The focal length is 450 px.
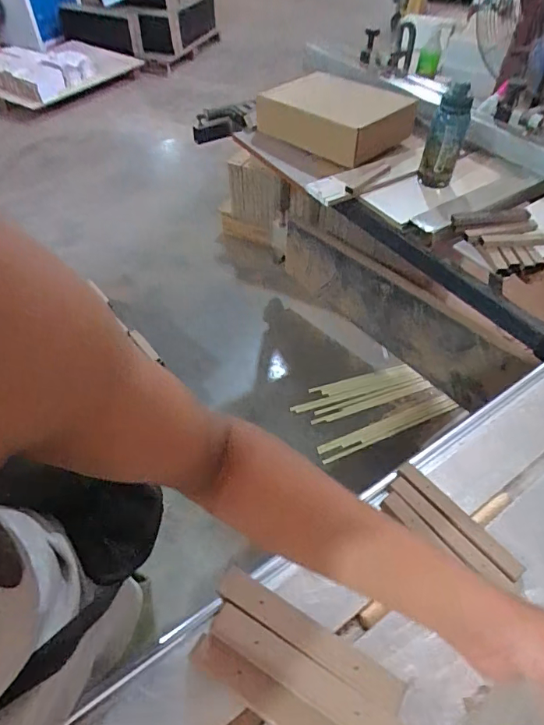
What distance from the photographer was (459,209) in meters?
1.01

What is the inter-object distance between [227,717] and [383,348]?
1498mm

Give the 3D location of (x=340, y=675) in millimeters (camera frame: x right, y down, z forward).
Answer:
(57, 260, 377)

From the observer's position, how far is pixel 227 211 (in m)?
2.21

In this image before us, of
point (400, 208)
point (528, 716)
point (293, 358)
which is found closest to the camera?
point (528, 716)

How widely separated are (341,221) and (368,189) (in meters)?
0.70

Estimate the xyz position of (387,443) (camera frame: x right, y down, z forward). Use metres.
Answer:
(0.404, 0.285, 1.584)

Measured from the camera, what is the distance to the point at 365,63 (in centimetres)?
143.6

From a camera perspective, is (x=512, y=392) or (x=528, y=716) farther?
(x=512, y=392)

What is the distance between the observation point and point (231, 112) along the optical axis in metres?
1.41

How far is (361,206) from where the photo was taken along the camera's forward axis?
114.0 cm

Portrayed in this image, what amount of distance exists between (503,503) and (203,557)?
1.03 metres

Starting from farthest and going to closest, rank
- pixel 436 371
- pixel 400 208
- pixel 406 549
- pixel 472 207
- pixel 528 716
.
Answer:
pixel 436 371 → pixel 400 208 → pixel 472 207 → pixel 528 716 → pixel 406 549

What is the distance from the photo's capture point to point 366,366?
1.78 m

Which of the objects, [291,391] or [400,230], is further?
[291,391]

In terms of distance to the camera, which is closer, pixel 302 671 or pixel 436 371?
pixel 302 671

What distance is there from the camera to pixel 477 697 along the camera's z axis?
451mm

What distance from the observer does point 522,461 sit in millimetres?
624

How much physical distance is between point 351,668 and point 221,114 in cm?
138.9

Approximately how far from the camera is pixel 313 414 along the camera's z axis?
168.1cm

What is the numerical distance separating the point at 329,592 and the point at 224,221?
205.7cm

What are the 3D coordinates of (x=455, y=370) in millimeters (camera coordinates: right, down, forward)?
(633, 28, 1562)

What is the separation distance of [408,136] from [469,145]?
15.9 centimetres
